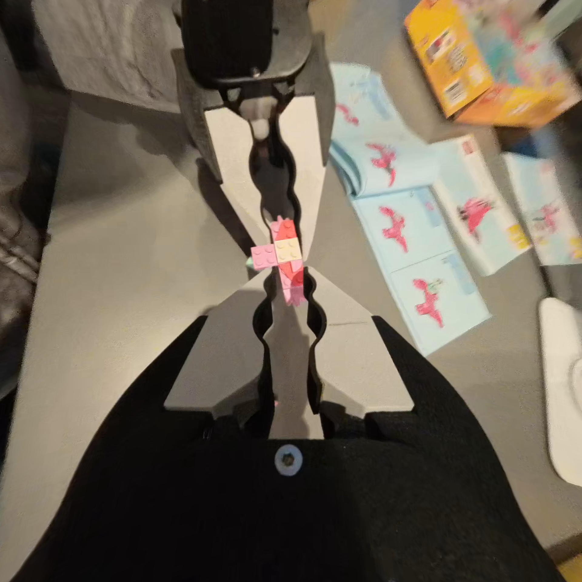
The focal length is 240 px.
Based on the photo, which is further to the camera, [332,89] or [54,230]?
[54,230]

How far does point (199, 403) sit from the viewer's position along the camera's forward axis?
0.07 m

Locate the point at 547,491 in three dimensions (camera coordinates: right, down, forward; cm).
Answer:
(28.0, 21.9, 26.7)

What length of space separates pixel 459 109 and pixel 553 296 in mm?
312

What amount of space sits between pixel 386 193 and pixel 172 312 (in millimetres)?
272

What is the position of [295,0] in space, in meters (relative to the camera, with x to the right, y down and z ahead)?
(0.002, -0.160, 0.135)

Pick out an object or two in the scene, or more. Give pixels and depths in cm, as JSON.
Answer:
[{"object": "assembly", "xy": [288, 252], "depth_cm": 16.4}, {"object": "orange lego box", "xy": [488, 63], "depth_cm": 34.0}]

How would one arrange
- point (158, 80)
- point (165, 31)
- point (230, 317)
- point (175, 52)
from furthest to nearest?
point (158, 80) > point (165, 31) > point (175, 52) > point (230, 317)

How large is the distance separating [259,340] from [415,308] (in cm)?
24.1

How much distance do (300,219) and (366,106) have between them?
0.904 feet

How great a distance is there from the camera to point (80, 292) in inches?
7.11

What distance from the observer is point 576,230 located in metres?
0.42

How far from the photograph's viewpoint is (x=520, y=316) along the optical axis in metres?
0.32

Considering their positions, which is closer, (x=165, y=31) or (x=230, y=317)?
(x=230, y=317)

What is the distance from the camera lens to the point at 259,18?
0.437ft

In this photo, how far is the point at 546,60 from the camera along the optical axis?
1.351 feet

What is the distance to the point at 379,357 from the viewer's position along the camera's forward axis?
0.255ft

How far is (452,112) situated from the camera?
0.37 metres
